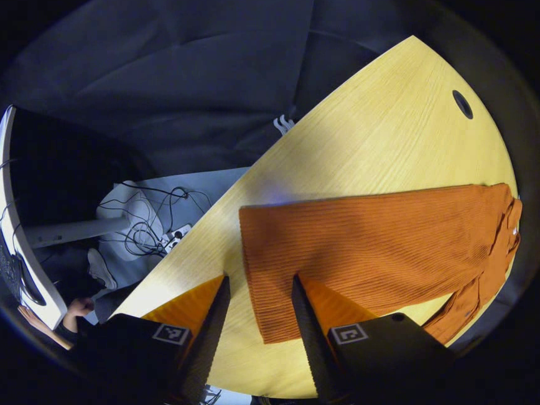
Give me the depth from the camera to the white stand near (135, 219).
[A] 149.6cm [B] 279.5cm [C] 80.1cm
C
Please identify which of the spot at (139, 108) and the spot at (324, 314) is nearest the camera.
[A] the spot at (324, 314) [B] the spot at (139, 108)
A
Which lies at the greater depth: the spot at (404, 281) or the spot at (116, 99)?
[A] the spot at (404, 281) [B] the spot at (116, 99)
B
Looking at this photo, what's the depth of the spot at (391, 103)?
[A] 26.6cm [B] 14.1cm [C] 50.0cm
B
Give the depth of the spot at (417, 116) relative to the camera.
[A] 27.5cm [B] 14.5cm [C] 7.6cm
B
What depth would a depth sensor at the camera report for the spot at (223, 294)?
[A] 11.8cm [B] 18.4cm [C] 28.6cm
A
